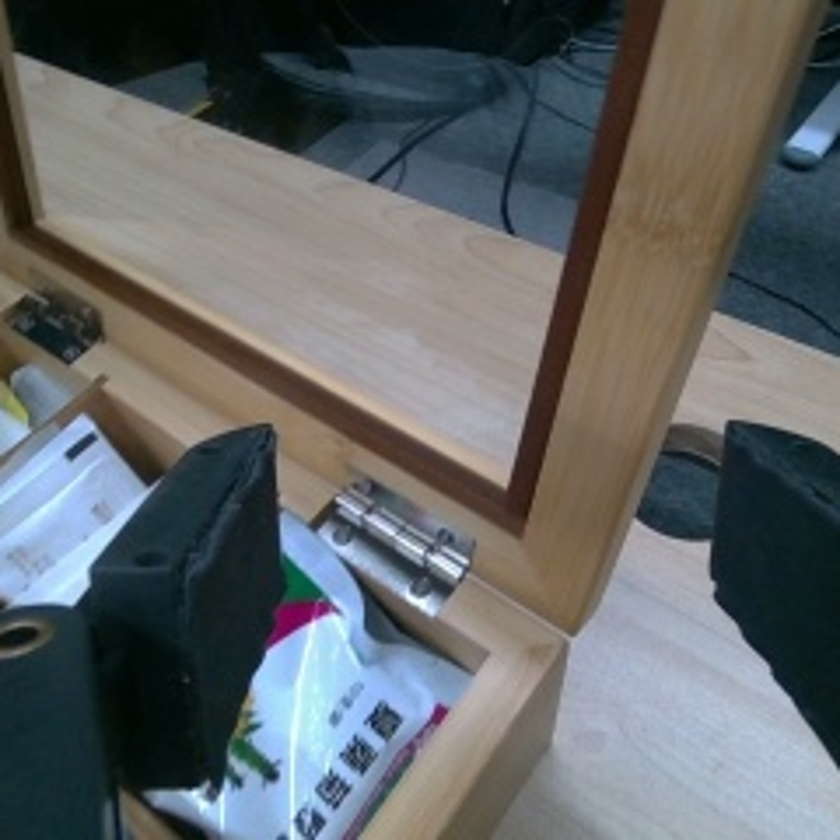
Q1. Need the hinge at <393, 544>'s length. Use centimetres.
A1. ~4cm

Q2. How much distance separates the camera from the packet at <355, 694>? Use centimetres.
A2. ~17cm

Q3. Can you estimate how wide the hinge at <393, 544> actually is? Use centimetres.
A3. ~2cm

